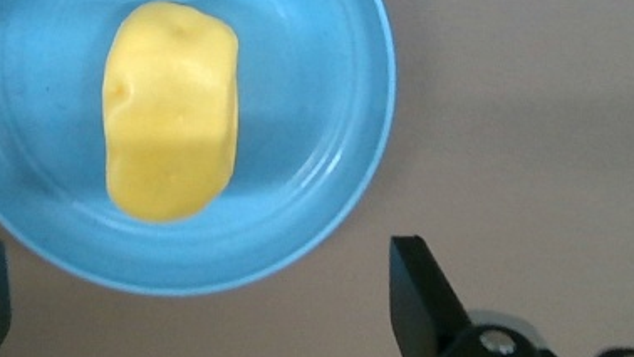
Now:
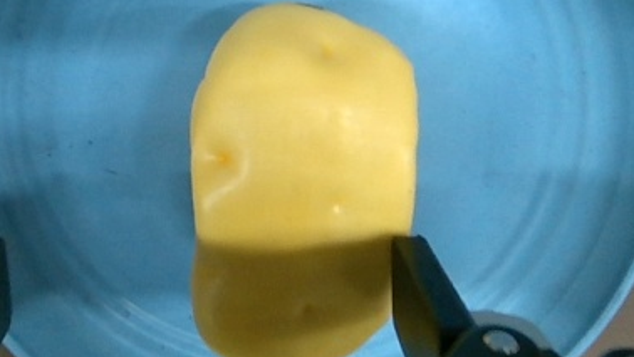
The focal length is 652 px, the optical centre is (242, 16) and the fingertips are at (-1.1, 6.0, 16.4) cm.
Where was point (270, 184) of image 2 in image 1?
[144, 104]
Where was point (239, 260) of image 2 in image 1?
[129, 149]
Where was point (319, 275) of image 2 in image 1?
[174, 158]
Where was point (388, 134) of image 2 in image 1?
[213, 77]
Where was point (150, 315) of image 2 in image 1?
[87, 201]
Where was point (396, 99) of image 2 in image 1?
[220, 57]
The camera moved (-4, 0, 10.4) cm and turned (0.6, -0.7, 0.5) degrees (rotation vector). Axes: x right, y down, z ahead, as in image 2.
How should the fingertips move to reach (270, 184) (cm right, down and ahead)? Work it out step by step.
Match in image 1: (144, 104)
Lens distortion: small
Corrected for the turn = (144, 104) rotated by (-0.6, 0.7, -0.5) degrees = (153, 112)
Parallax in x = 153 − 270 = -117 px
Pixels from centre = 153 − 242 = -89 px
Depth = (focal length × move right − pixels from centre × move ahead) / parallax = (652 × (-4) − (-89) × 10.4) / (-117) = (-2608 − (-925.6)) / (-117) = -1682.4 / (-117) = 14.4 cm
Right of the camera = (x − centre x) × depth / focal length = (270 − 242) × 14.4 / 652 = 0.6 cm
Down from the camera = (y − centre y) × depth / focal length = (184 − 16) × 14.4 / 652 = 3.7 cm
From the fingertips = (right, down, depth) − fingertips = (0.6, 3.7, 14.4) − (-1.1, 6.0, 16.4) = (1.7, -2.3, -2.0) cm
Between the fingers? no
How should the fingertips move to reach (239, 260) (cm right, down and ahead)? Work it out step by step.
Match in image 1: (129, 149)
Lens distortion: small
Corrected for the turn = (129, 149) rotated by (-0.6, 0.7, -0.5) degrees = (138, 157)
Parallax in y = 157 − 260 = -103 px
Pixels from centre = 157 − 16 = 141 px
Depth = (focal length × move down − pixels from centre × move ahead) / parallax = (652 × 0 − 141 × 10.4) / (-103) = (0 − 1466.4) / (-103) = -1466.4 / (-103) = 14.2 cm
Right of the camera = (x − centre x) × depth / focal length = (239 − 242) × 14.2 / 652 = -0.1 cm
Down from the camera = (y − centre y) × depth / focal length = (260 − 16) × 14.2 / 652 = 5.3 cm
From the fingertips = (right, down, depth) − fingertips = (-0.1, 5.3, 14.2) − (-1.1, 6.0, 16.4) = (1.0, -0.7, -2.2) cm
Between the fingers? yes
